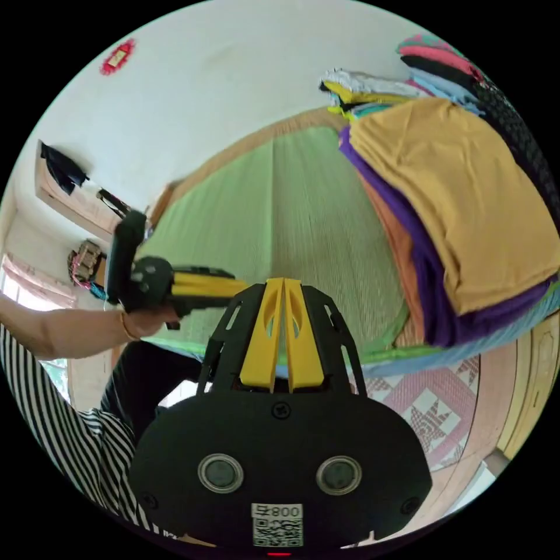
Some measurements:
Relative to the camera, the point at 237,264 sits at a depth of 34.7 cm.
The point at 370,312 lies at roughly 20.0 cm from the camera.
The photo places the point at 349,224 at a depth of 26.1 cm.
Going straight from the point at 213,246 to the point at 237,264 covers 12.8 cm.
